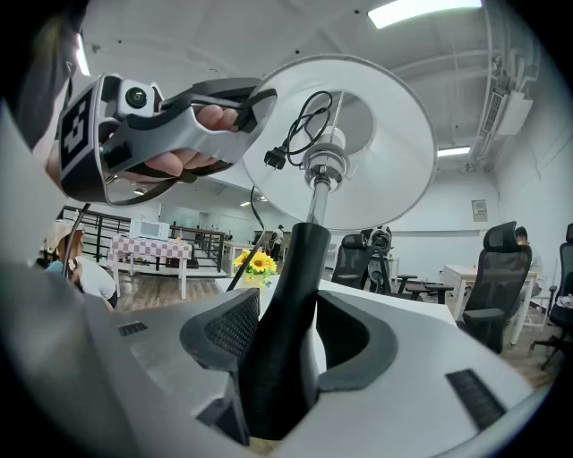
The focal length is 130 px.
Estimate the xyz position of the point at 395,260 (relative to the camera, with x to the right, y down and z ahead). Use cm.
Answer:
(279.3, 94.7, 296.4)

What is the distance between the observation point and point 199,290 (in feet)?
6.260

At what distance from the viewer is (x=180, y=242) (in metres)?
1.679

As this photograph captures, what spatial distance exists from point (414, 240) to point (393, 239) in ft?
1.999

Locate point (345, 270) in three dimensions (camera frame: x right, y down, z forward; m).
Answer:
(0.663, 0.538, 1.478)

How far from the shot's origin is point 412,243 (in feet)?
9.748

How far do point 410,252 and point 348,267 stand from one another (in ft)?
10.130

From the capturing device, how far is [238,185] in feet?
11.004

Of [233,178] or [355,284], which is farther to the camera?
[233,178]

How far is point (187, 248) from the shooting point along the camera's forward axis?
1.552 metres

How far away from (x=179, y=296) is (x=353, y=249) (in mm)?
2442

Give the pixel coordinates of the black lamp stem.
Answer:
(300,259)

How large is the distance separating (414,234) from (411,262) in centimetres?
76.8

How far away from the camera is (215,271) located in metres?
2.931

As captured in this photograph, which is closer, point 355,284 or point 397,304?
point 397,304

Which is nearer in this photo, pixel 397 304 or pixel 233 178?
pixel 397 304

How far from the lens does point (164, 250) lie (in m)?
1.346

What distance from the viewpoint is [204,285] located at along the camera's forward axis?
2.160 m
